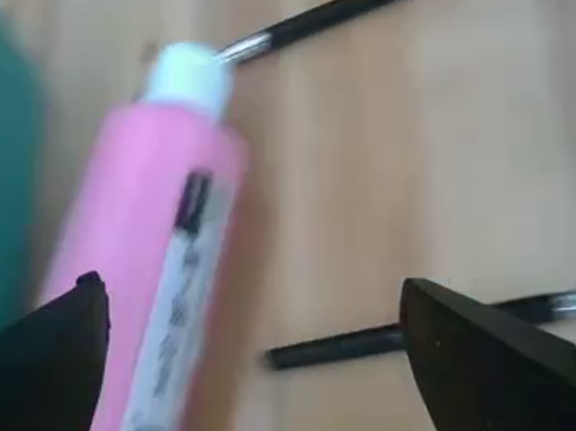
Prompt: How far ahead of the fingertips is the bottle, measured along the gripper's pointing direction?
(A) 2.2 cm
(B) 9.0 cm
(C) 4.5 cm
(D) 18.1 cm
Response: C

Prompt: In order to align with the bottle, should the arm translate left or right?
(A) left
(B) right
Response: A

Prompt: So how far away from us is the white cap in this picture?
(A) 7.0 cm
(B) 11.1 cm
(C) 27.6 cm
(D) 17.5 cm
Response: D

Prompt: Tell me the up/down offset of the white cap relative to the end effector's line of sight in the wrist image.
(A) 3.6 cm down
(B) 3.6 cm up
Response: B

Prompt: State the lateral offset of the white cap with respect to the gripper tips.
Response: 1.8 cm left

